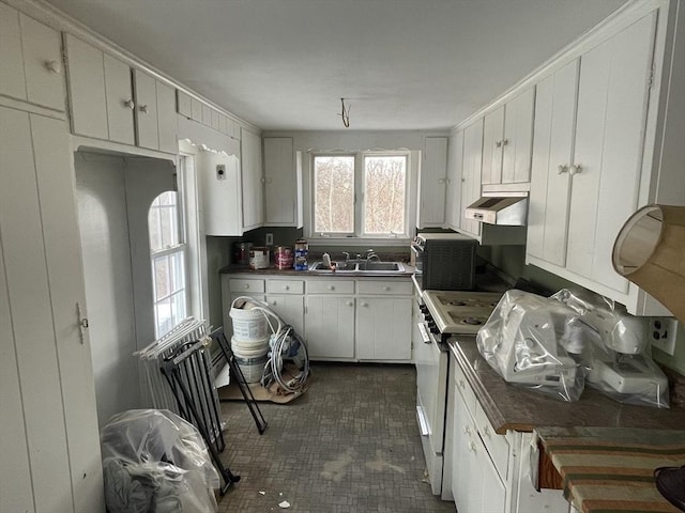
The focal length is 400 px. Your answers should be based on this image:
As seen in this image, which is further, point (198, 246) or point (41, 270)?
point (198, 246)

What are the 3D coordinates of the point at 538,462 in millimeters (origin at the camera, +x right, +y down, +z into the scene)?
(567, 595, 1146)

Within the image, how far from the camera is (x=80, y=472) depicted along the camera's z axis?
4.96ft

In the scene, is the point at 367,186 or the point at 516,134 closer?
the point at 516,134

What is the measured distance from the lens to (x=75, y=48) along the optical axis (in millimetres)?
1408

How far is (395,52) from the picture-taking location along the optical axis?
1.65 metres

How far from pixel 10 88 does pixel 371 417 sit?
2.71 meters

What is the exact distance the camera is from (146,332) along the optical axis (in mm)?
2441

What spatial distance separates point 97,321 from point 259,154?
2.17 metres

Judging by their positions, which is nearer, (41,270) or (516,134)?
(41,270)

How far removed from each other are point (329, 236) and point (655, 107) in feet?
10.6

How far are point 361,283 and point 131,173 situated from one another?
6.72ft

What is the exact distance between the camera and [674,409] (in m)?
1.31

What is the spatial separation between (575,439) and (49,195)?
5.91ft

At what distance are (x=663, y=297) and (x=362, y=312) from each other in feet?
9.32

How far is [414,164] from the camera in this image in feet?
13.2

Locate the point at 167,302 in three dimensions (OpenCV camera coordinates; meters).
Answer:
(-1.24, 0.33, 2.81)

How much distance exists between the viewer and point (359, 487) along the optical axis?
2.23 m

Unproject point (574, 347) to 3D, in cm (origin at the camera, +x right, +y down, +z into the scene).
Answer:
(81, 32, 139)

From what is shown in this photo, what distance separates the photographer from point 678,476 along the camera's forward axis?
3.19ft

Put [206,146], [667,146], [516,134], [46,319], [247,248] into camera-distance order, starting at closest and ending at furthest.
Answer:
[667,146] < [46,319] < [516,134] < [206,146] < [247,248]

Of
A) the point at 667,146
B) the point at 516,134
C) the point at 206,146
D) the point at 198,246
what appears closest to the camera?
the point at 667,146

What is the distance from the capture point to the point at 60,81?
1.35m
